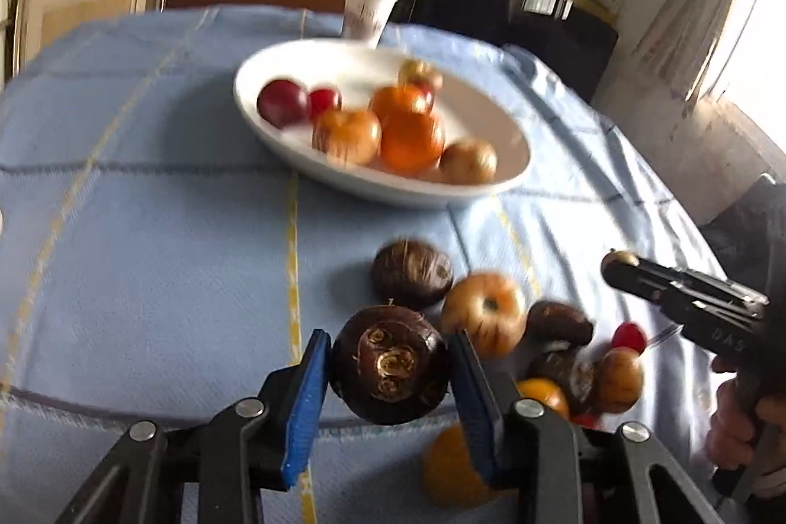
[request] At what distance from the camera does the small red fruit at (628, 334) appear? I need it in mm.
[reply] 205 mm.
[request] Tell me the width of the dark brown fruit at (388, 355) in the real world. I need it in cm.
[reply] 3.6 cm.
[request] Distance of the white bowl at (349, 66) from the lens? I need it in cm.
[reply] 35.1 cm.
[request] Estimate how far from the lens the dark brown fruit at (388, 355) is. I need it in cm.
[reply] 10.5 cm.
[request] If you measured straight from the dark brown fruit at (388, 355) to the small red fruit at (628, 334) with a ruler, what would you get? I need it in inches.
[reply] 7.6 in.
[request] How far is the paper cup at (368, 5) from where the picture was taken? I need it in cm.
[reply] 40.0 cm.
